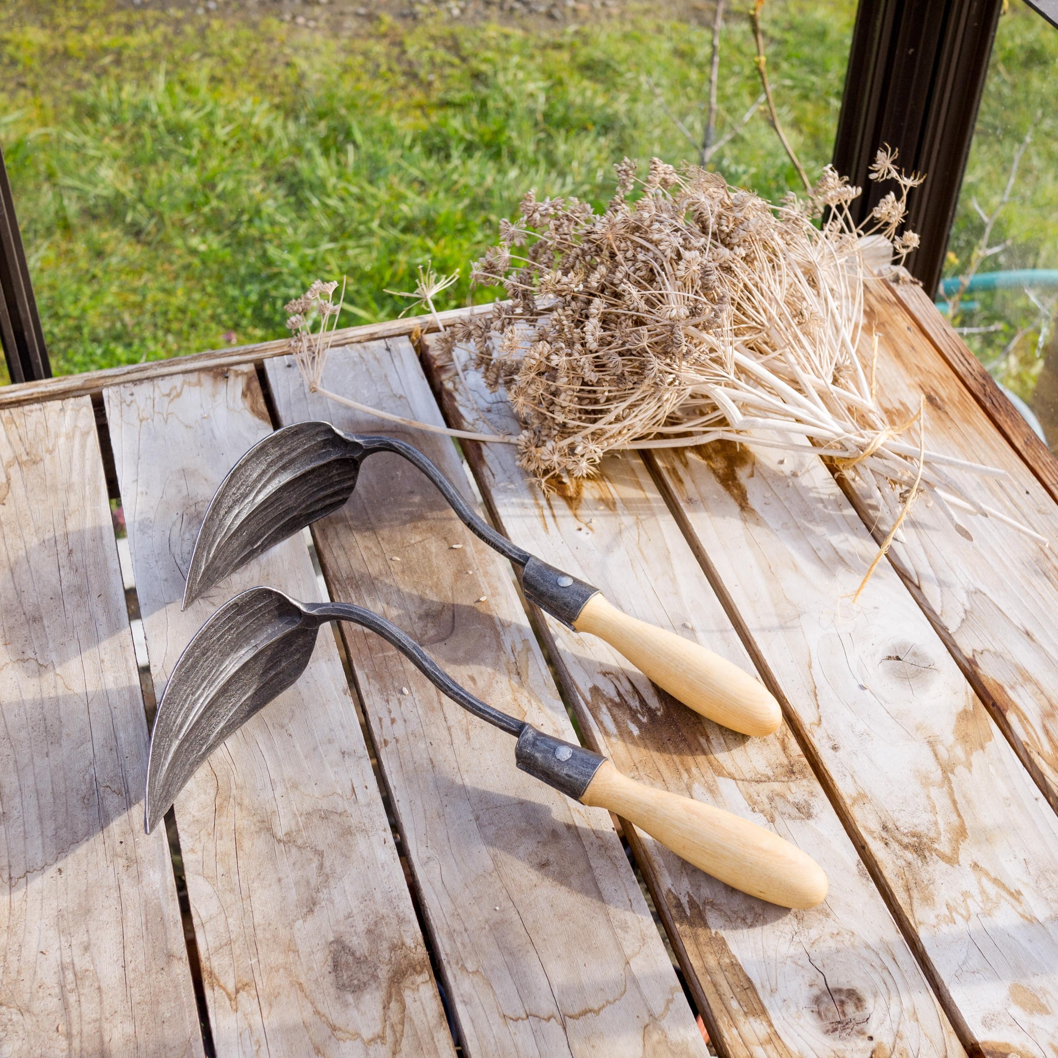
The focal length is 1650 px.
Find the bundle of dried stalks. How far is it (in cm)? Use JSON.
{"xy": [694, 330], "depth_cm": 75.7}
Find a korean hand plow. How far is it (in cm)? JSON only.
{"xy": [579, 772], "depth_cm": 65.3}
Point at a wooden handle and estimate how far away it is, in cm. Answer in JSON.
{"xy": [714, 839], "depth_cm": 63.9}
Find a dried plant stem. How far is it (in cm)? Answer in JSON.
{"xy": [906, 503], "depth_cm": 77.7}
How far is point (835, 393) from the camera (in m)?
0.80
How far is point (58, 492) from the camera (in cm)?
80.2
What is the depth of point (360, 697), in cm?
72.0
